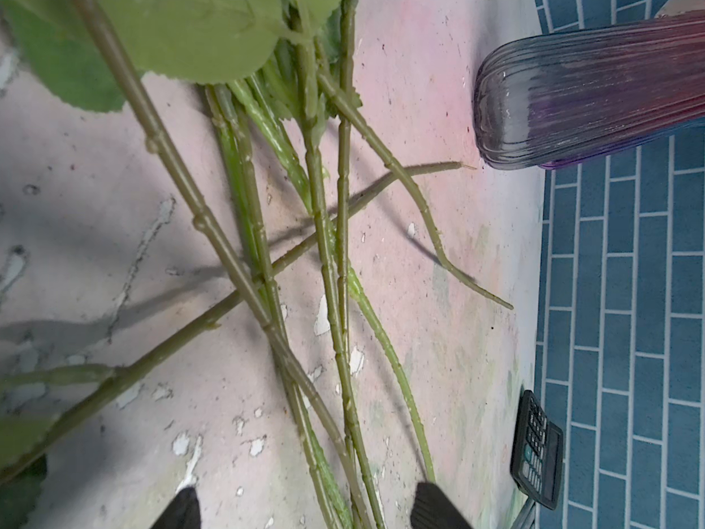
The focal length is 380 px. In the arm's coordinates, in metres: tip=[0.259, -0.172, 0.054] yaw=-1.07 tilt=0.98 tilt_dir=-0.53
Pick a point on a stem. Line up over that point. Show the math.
Stem: pixel (337, 95)
Spot straight below the gripper: (190, 450)
Gap right in the image ≈ 0.030 m
Gap up in the image ≈ 0.105 m
Image right, in the arm's axes = (cos(yaw), sin(yaw)) = (cos(-1.07), sin(-1.07)) = (0.480, -0.877)
Image up, in the arm's axes = (-sin(yaw), cos(yaw)) = (0.877, 0.480)
Move = gap right × image right + gap up × image up = 0.030 × (0.480, -0.877) + 0.105 × (0.877, 0.480) = (0.106, 0.024) m
Target = tip + move = (0.259, -0.172) + (0.106, 0.024) = (0.365, -0.148) m
Length of the move = √(0.106² + 0.024²) = 0.109 m
Lined up to begin with (within 0.02 m)? 0.109 ≥ 0.02, so no
